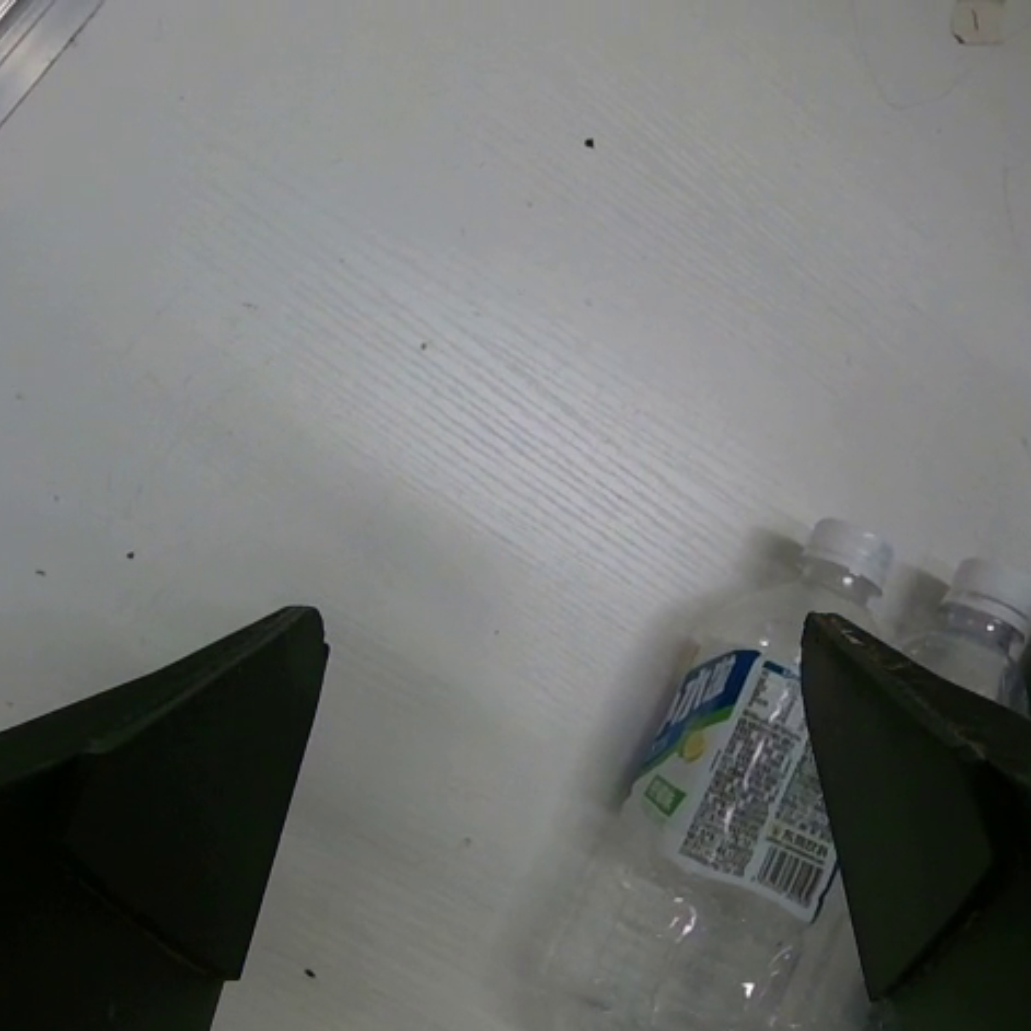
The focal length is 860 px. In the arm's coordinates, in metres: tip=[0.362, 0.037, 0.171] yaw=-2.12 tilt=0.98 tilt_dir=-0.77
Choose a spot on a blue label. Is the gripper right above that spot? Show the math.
Blue label: pixel (708, 690)
Spot straight below the gripper: (435, 609)
Offset right in the picture ≈ 0.085 m
Offset up in the picture ≈ -0.028 m
Picture right, in the arm's axes = (cos(yaw), sin(yaw)) = (cos(-2.12), sin(-2.12)) = (-0.522, -0.853)
Picture up, in the arm's axes = (-sin(yaw), cos(yaw)) = (0.853, -0.522)
Move = offset right · picture right + offset up · picture up = 0.085 · (-0.522, -0.853) + (-0.028) · (0.853, -0.522) = (-0.068, -0.058) m
Goal = tip + move = (0.362, 0.037) + (-0.068, -0.058) = (0.294, -0.021) m
Distance to move = √((-0.068)² + (-0.058)²) = 0.089 m
Lined up (within 0.02 m)? 0.089 ≥ 0.02, so no
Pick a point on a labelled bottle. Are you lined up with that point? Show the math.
Labelled bottle: pixel (679, 942)
Spot straight below the gripper: (435, 609)
Offset right in the picture ≈ 0.093 m
Offset up in the picture ≈ -0.127 m
Picture right, in the arm's axes = (cos(yaw), sin(yaw)) = (cos(-2.12), sin(-2.12)) = (-0.522, -0.853)
Picture up, in the arm's axes = (-sin(yaw), cos(yaw)) = (0.853, -0.522)
Move = offset right · picture right + offset up · picture up = 0.093 · (-0.522, -0.853) + (-0.127) · (0.853, -0.522) = (-0.157, -0.013) m
Goal = tip + move = (0.362, 0.037) + (-0.157, -0.013) = (0.205, 0.024) m
Distance to move = √((-0.157)² + (-0.013)²) = 0.158 m
Lined up (within 0.02 m)? 0.158 ≥ 0.02, so no
